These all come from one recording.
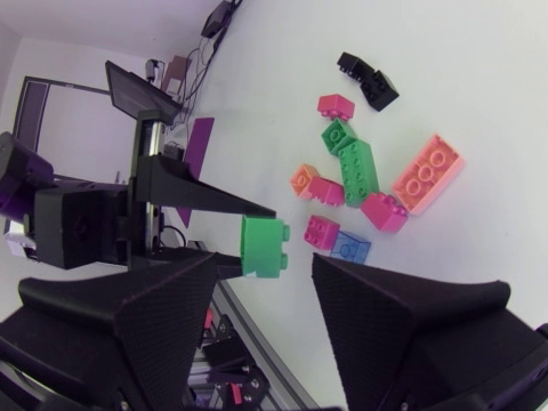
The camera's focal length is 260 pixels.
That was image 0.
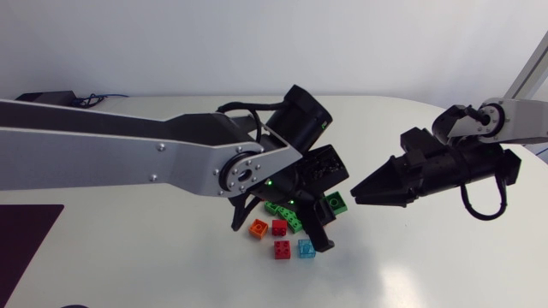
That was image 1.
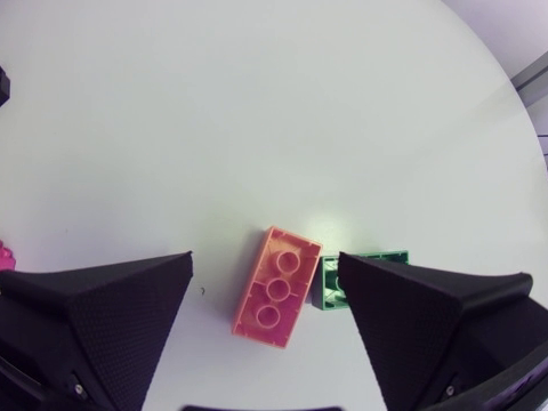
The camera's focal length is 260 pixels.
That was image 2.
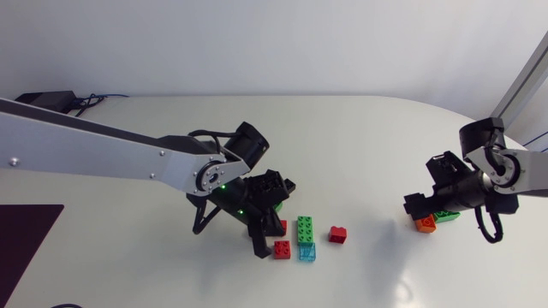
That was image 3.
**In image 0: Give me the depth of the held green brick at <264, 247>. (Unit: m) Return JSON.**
{"result_m": 0.149}

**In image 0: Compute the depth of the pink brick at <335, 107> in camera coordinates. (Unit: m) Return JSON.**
{"result_m": 0.267}

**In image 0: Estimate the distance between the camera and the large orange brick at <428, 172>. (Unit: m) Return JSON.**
{"result_m": 0.185}

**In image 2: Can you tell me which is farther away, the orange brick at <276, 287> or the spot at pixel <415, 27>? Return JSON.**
{"result": "spot at pixel <415, 27>"}

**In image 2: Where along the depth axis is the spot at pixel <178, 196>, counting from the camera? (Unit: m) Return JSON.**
{"result_m": 0.155}

